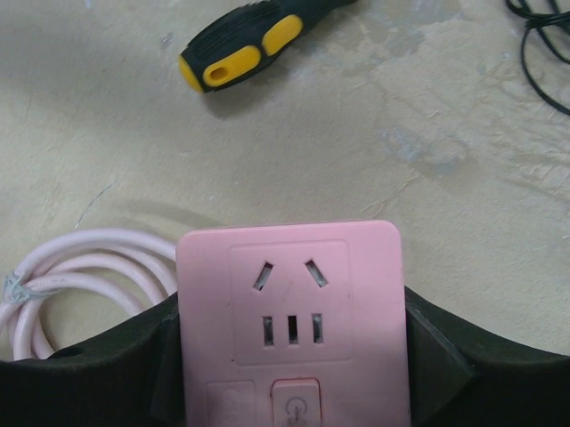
Query: closer to camera: the point at (565, 319) or the point at (26, 75)?
(A) the point at (26, 75)
(B) the point at (565, 319)
Result: (B) the point at (565, 319)
Query: Which of these two is further from the camera: the point at (33, 108), the point at (482, 278)?
(A) the point at (33, 108)
(B) the point at (482, 278)
Result: (A) the point at (33, 108)
Query: Report the point-to-point distance between the point at (565, 319) and the point at (33, 108).
(A) 30 centimetres
(B) 17 centimetres
Result: (A) 30 centimetres
